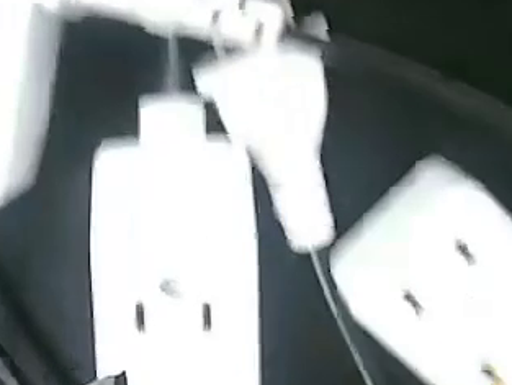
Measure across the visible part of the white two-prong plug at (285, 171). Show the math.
Real size ≈ 3.9 cm
Opposite edges: (252, 47), (308, 252)
Size in the image = √((308 − 252)² + (252 − 47)²) = 213 px
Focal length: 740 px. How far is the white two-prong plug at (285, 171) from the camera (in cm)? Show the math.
Distance = focal length × real size ÷ size in the image = 740 × 3.9 ÷ 213 = 13.5 cm
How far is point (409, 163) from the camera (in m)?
0.141
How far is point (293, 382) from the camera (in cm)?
15.7
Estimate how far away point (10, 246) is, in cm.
14.9
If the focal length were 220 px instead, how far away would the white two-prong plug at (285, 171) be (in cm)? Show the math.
Distance = focal length × real size ÷ size in the image = 220 × 3.9 ÷ 213 = 4.0 cm
